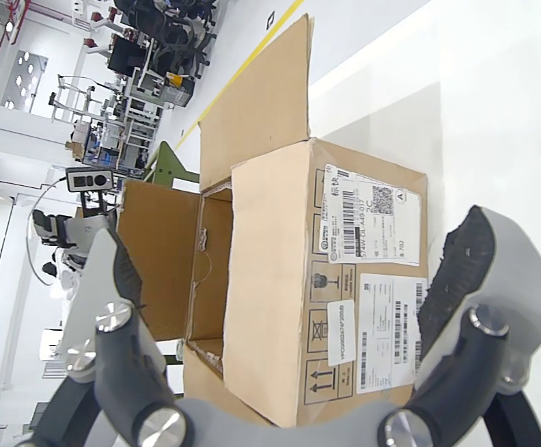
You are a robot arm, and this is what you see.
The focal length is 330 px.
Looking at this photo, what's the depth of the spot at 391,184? 0.308 m
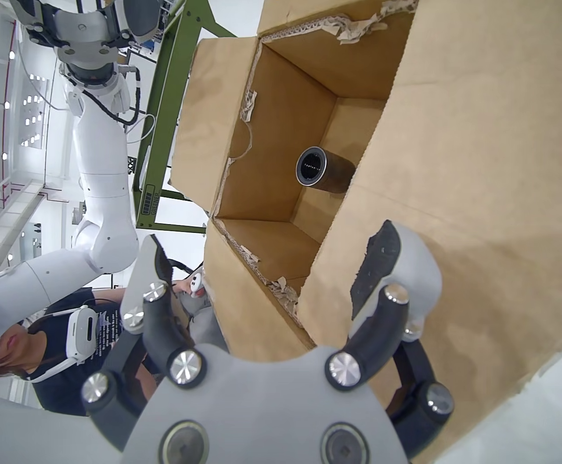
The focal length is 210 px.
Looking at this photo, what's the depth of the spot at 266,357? 0.186 m
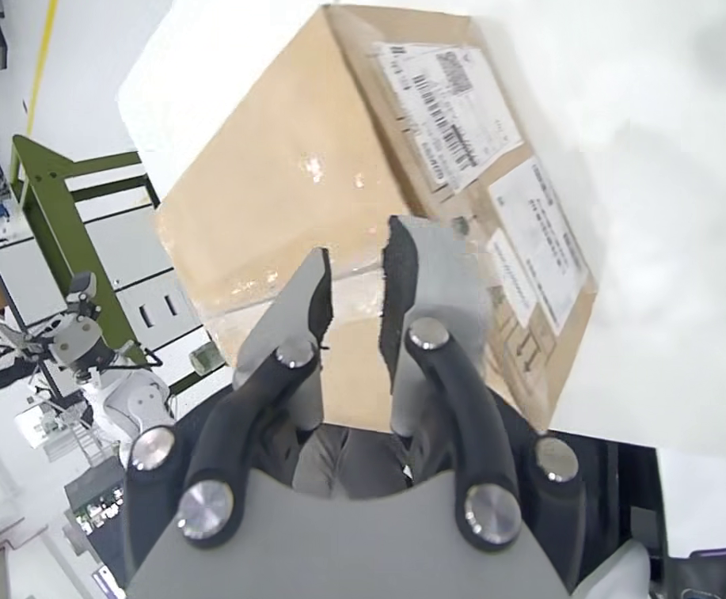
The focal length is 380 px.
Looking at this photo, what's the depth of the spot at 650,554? 0.676 m
